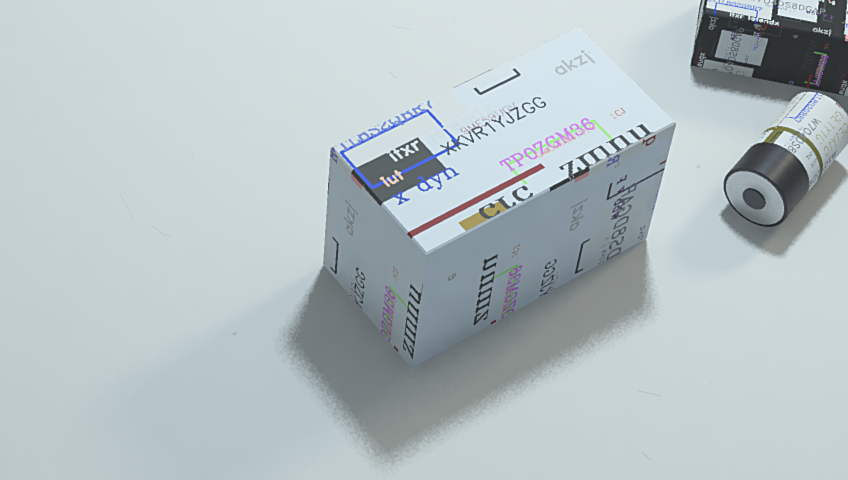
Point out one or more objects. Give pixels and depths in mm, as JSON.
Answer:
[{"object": "box", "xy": [493, 193], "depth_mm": 831}]

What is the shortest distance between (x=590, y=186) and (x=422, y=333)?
9.3 cm

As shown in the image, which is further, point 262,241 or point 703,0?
point 703,0

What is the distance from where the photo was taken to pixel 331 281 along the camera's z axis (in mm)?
897

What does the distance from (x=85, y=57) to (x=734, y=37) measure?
1.006 ft

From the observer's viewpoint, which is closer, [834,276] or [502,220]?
[502,220]

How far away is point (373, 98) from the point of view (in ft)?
3.170

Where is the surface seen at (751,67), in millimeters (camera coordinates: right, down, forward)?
(157, -83, 988)

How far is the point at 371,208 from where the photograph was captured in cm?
83.3

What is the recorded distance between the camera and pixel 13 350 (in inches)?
33.91

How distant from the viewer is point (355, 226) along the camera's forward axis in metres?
0.855

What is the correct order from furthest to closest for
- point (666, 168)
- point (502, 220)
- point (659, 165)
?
1. point (666, 168)
2. point (659, 165)
3. point (502, 220)

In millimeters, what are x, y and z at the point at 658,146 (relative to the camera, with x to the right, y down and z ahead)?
(99, -39, 869)

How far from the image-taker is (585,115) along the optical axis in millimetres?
862

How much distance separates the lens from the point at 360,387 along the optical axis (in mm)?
863

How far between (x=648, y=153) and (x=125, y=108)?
0.248 meters

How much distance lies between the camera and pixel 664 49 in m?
1.001

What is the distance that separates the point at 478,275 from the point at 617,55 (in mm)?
193
